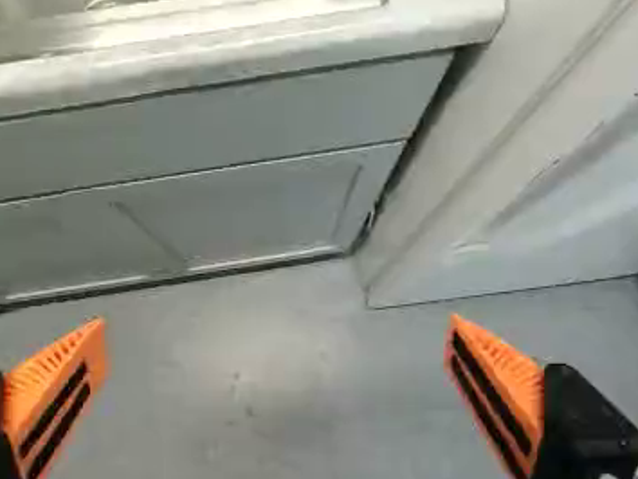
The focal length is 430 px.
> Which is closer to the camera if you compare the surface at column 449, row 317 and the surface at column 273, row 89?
the surface at column 273, row 89
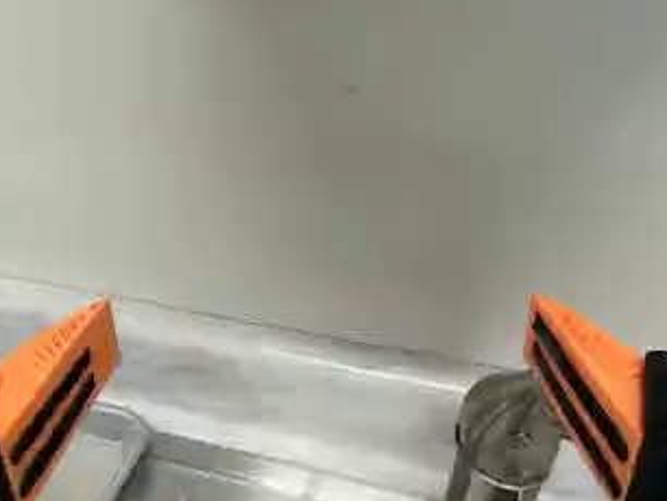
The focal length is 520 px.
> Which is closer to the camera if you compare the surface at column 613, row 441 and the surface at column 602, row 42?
the surface at column 613, row 441
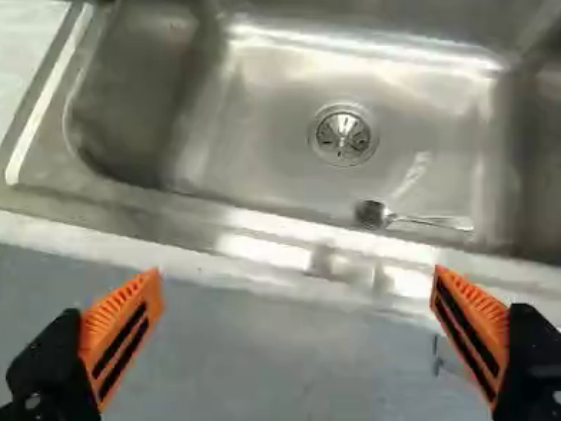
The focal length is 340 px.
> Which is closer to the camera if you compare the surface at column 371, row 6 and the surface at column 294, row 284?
the surface at column 294, row 284
